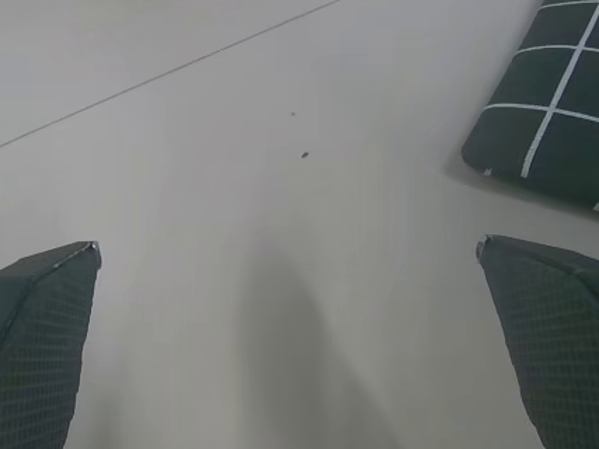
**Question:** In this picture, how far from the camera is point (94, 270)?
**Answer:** 3.8 inches

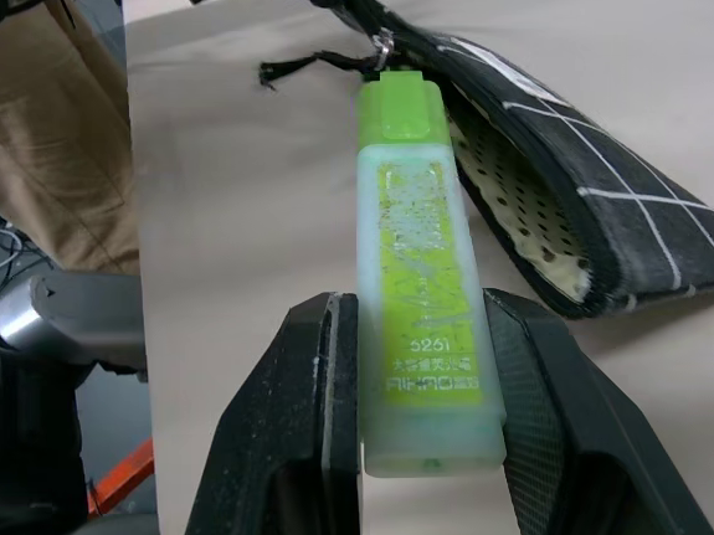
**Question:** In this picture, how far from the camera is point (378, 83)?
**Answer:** 5.5 inches

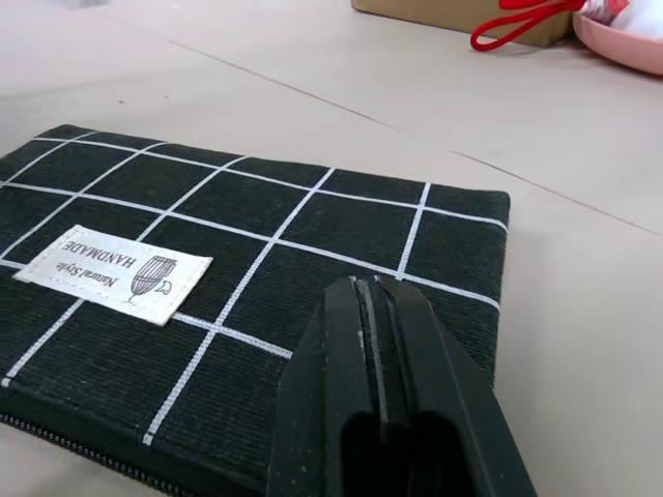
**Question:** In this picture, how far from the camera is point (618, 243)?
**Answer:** 6.4 inches

